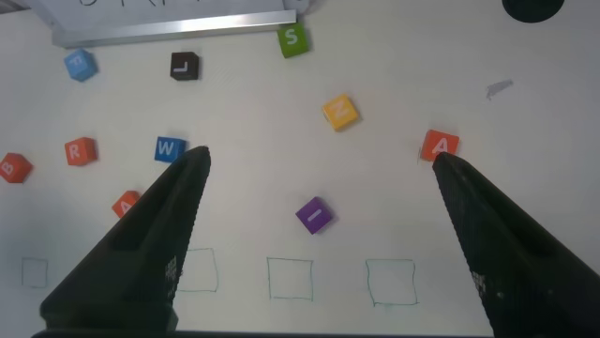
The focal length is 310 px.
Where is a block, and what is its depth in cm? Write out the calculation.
Position in the image: (80, 62)
Opposite edges: (73, 53), (88, 77)
Apparent size = sqrt((88 - 73)^2 + (77 - 53)^2) = 28 px
Physical size ≈ 3.5 cm
Distance from the camera = focal length * physical size / apparent size = 310 * 3.5 / 28 = 38.8 cm
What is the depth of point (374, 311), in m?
0.325
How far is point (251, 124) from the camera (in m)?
0.362
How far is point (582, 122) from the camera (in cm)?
30.2
